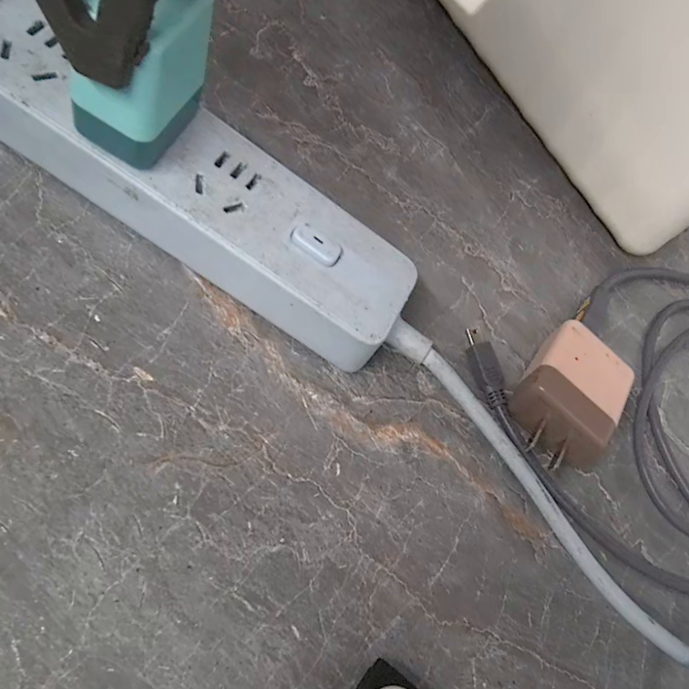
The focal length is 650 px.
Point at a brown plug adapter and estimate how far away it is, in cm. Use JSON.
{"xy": [567, 400], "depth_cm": 26.8}
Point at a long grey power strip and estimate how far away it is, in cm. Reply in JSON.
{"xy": [223, 206], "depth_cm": 22.8}
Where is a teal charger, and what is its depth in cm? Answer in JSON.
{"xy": [132, 121], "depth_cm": 20.0}
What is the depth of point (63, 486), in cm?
20.4
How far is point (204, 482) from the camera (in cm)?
22.2
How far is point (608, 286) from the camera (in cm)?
32.6
